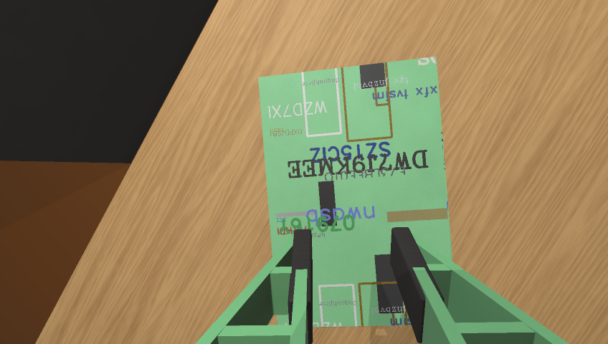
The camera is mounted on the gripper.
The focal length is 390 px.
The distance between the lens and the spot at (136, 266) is 30.5 cm.
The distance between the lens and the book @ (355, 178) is 26.7 cm.
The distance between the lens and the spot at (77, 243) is 101.3 cm.
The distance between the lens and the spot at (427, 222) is 26.0 cm.
